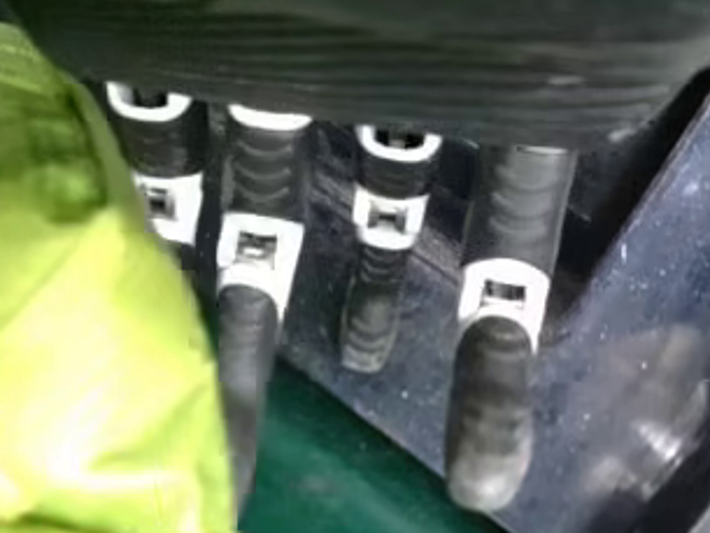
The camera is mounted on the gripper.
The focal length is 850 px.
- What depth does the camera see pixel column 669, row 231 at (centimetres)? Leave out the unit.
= 16.1
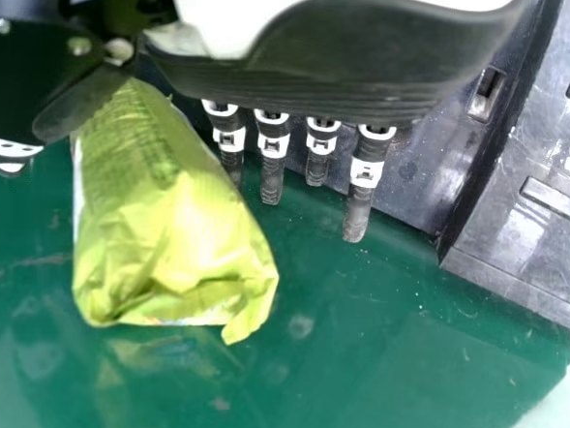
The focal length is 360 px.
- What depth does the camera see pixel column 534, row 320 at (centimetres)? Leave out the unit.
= 15.7
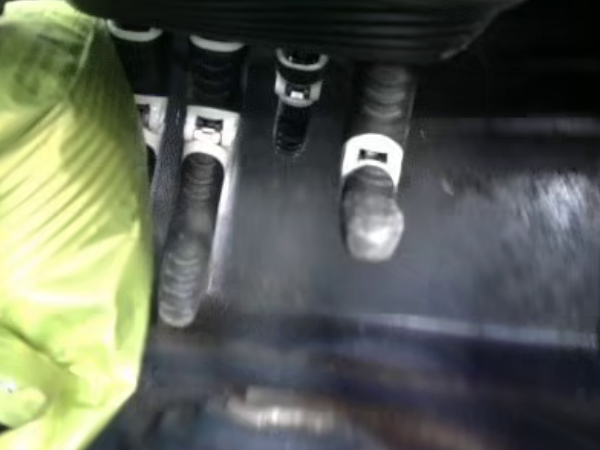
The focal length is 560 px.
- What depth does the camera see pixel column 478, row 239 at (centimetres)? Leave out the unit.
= 31.7
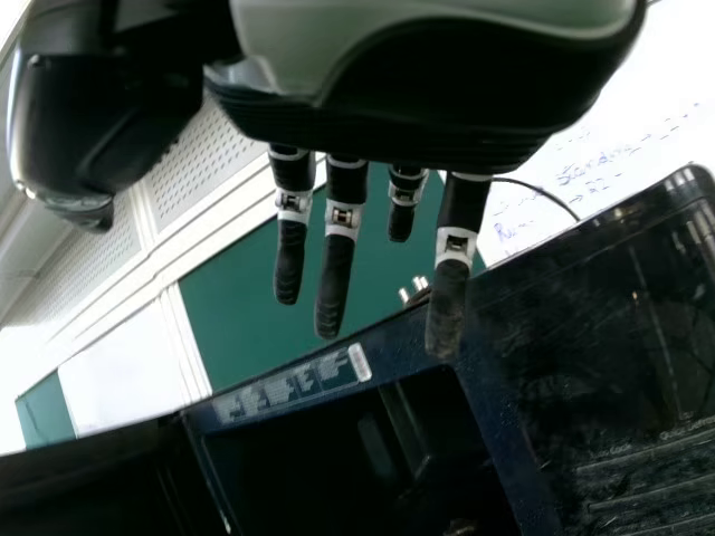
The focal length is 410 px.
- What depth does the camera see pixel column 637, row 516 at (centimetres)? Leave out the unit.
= 10.3
